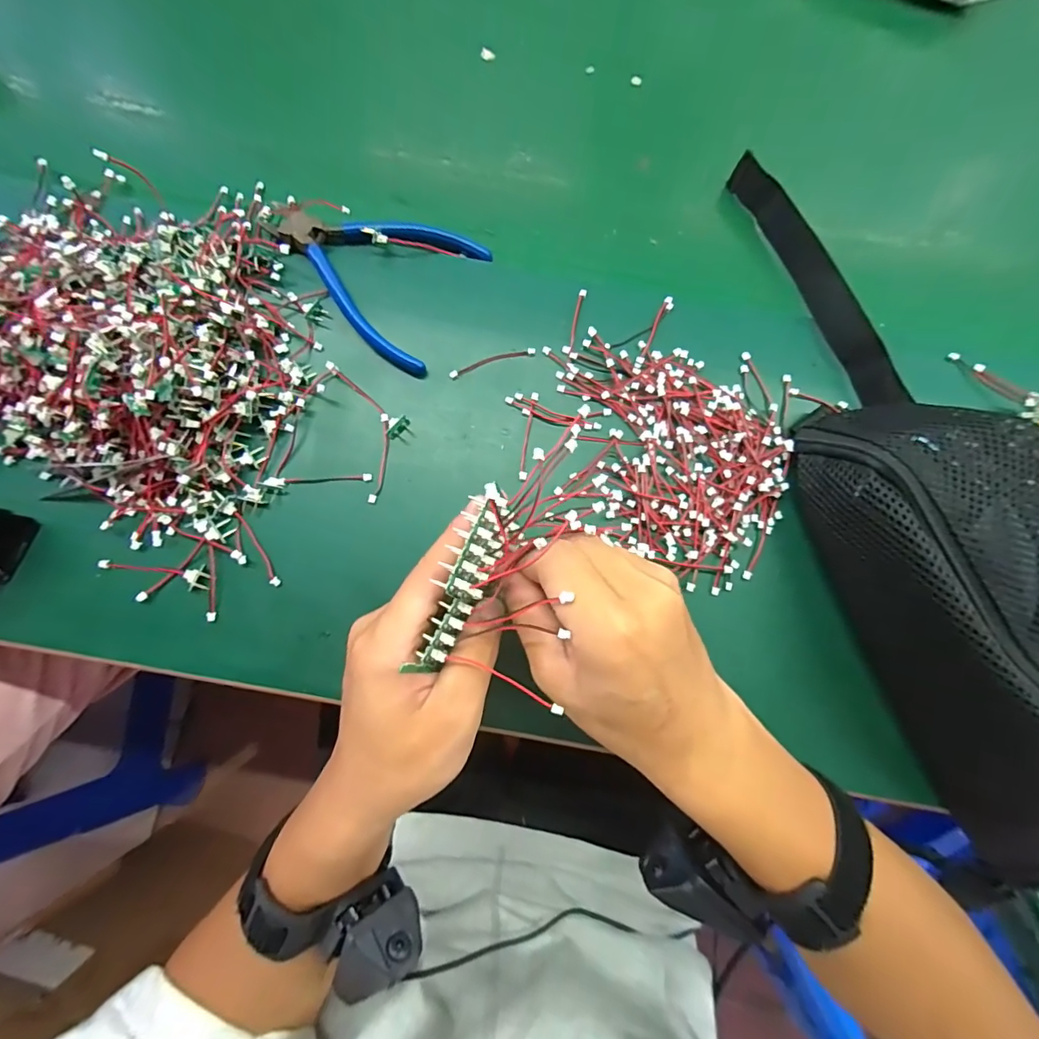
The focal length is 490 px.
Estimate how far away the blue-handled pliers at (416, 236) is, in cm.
32.3
